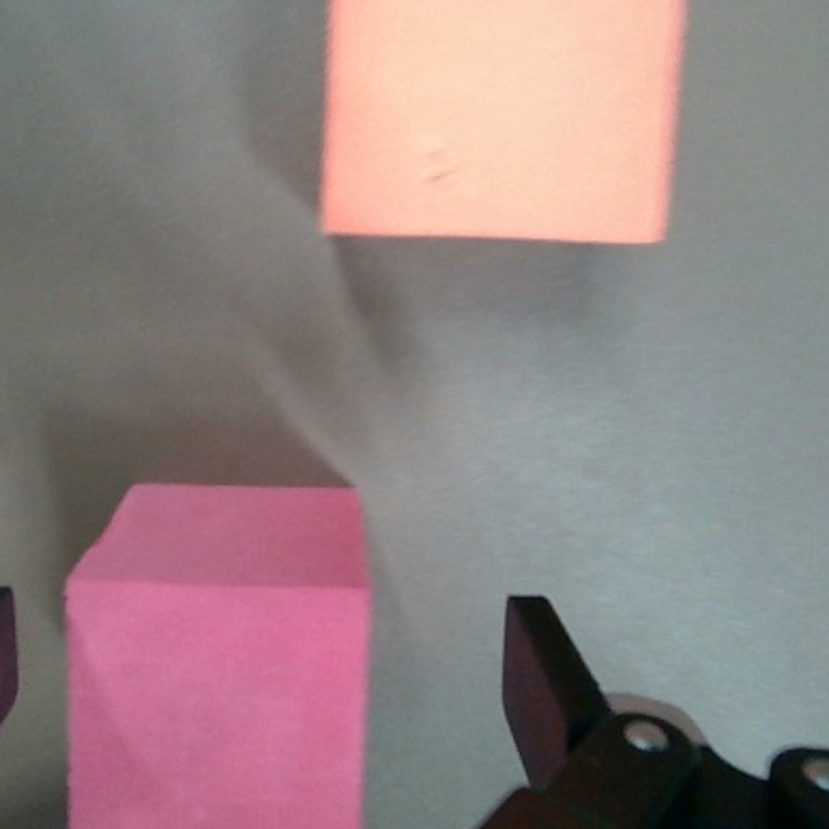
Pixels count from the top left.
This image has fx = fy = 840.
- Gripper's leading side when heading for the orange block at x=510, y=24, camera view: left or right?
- right
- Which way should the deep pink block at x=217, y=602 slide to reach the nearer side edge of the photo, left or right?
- left
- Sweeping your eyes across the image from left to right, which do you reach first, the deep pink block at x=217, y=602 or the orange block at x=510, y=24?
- the deep pink block
